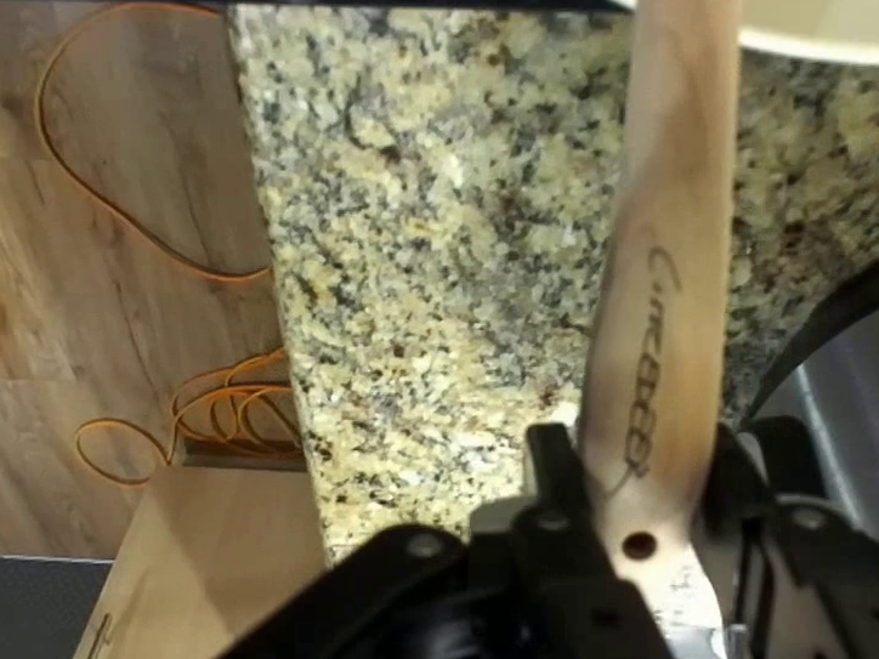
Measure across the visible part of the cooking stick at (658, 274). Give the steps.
Actual size ≈ 2.0 cm
Edges: (607, 268), (727, 284)
Apparent size = sqrt((727 - 607)^2 + (284 - 268)^2) = 121 px
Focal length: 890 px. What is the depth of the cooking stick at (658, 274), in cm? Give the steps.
Distance from the camera = focal length * actual size / apparent size = 890 * 2.0 / 121 = 14.7 cm
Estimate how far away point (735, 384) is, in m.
0.414
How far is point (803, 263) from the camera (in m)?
0.365
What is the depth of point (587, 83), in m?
0.318
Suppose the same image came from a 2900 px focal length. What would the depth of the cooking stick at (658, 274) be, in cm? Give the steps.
Distance from the camera = focal length * actual size / apparent size = 2900 * 2.0 / 121 = 47.9 cm
